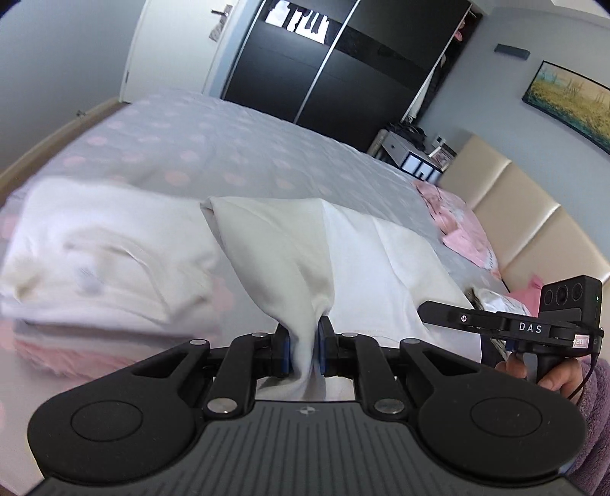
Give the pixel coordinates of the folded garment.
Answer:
(290,260)

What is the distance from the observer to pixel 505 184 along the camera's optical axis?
1332 millimetres

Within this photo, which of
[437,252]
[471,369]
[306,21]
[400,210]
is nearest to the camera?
[471,369]

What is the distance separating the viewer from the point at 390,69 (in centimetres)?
201.5

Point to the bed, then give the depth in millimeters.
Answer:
(236, 160), 876 millimeters

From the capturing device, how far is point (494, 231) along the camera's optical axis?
4.480 ft

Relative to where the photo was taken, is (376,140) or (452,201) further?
(376,140)

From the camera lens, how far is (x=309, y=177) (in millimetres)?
1017

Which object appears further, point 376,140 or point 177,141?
point 376,140

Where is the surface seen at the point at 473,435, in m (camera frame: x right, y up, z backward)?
(0.036, -0.039, -0.045)

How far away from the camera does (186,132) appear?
89.0cm

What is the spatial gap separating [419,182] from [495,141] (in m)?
0.674

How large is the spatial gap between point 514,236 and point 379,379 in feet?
5.251

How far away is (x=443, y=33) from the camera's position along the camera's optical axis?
1.736m

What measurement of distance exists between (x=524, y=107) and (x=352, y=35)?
143.1 cm

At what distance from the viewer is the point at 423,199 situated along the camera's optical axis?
1.516 metres

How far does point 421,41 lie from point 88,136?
2542 mm

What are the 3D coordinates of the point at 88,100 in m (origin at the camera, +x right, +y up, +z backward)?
(-1.531, 1.093, -1.347)

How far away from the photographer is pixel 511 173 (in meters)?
1.295
